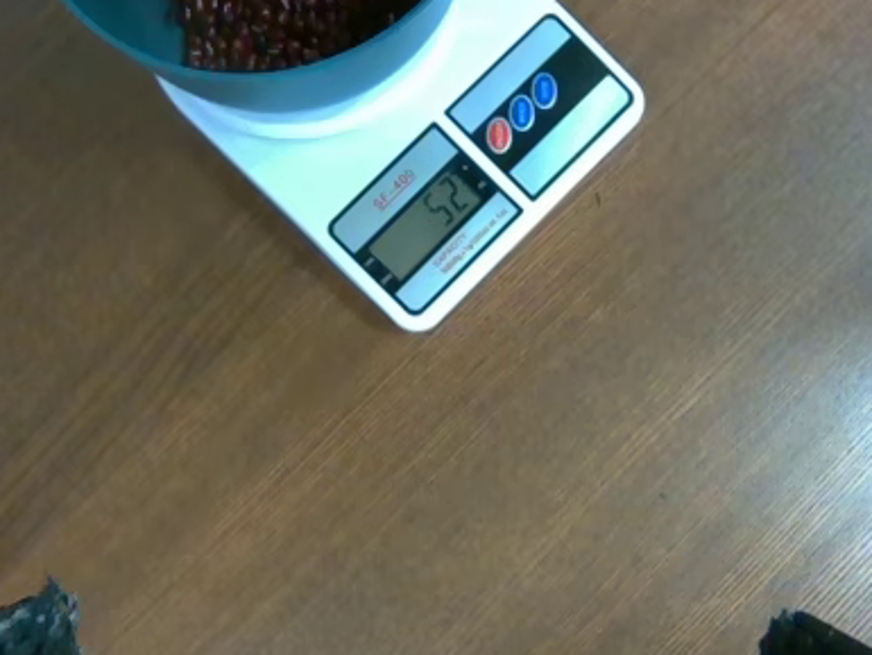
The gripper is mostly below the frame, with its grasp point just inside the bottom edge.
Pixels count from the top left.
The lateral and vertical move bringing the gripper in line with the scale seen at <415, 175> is 0.006m to the left and 0.012m up.
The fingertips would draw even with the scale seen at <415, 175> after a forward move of 0.259m.
